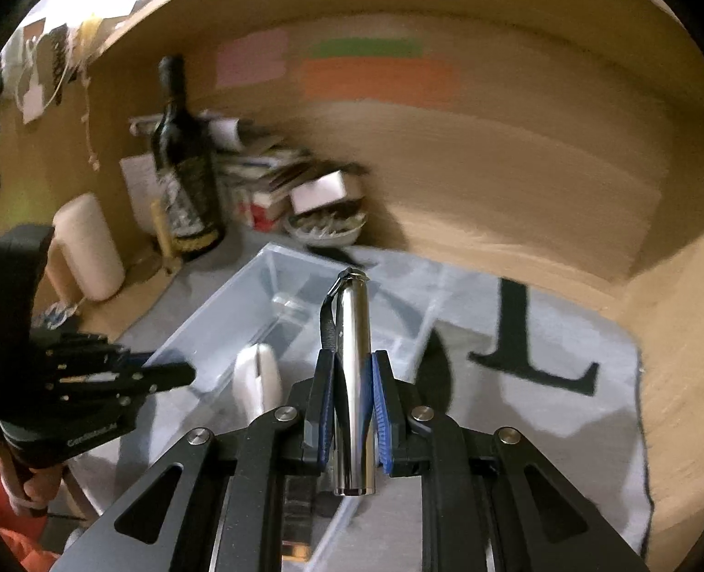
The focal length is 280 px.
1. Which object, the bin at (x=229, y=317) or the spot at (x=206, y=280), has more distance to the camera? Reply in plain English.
Given the bin at (x=229, y=317) and the spot at (x=206, y=280), the farther one from the lens is the spot at (x=206, y=280).
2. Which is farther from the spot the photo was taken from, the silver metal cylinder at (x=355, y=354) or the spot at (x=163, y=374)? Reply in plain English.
Checking the silver metal cylinder at (x=355, y=354) against the spot at (x=163, y=374), the farther from the camera turns out to be the spot at (x=163, y=374).
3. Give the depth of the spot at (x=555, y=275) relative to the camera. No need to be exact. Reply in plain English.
The spot at (x=555, y=275) sits 33 cm from the camera.
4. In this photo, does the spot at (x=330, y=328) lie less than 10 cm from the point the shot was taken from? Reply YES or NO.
NO.
